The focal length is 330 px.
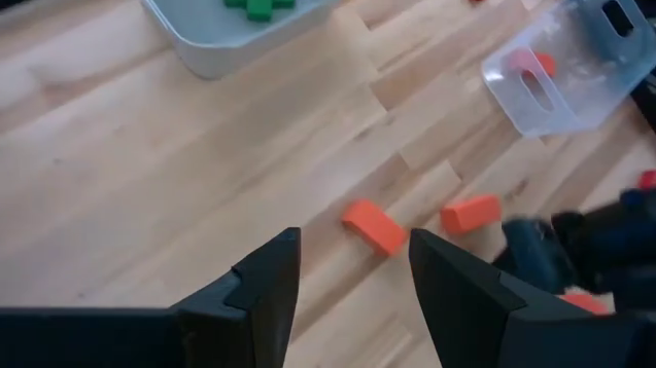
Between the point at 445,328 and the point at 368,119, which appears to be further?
the point at 368,119

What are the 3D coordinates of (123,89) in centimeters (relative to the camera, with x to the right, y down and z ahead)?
(-19.5, -9.0, 31.7)

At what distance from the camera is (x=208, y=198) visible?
327mm

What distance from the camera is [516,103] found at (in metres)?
0.420

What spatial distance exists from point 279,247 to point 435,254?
0.041 metres

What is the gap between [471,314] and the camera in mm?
72

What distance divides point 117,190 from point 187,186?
6.0 centimetres

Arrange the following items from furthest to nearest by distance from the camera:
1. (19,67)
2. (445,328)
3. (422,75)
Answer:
(422,75)
(19,67)
(445,328)

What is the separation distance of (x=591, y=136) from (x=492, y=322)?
1.830 feet

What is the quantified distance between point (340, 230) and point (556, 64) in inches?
15.98

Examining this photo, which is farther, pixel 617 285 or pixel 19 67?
pixel 19 67

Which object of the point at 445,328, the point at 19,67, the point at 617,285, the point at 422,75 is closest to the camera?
the point at 445,328

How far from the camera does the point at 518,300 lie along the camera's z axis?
63 millimetres

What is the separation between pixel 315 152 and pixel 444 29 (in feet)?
0.803

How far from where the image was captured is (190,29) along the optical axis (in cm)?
34.0

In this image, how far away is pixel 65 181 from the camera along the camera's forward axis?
0.295 m

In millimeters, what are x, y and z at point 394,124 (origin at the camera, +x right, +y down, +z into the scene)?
(79, -70, 394)

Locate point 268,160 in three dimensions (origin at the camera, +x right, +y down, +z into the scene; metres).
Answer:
(-0.062, -0.024, 0.347)

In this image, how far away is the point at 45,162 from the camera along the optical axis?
0.293 meters

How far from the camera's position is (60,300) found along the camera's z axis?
0.285m

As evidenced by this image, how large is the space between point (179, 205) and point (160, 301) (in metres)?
0.090

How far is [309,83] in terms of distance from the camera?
1.215 feet
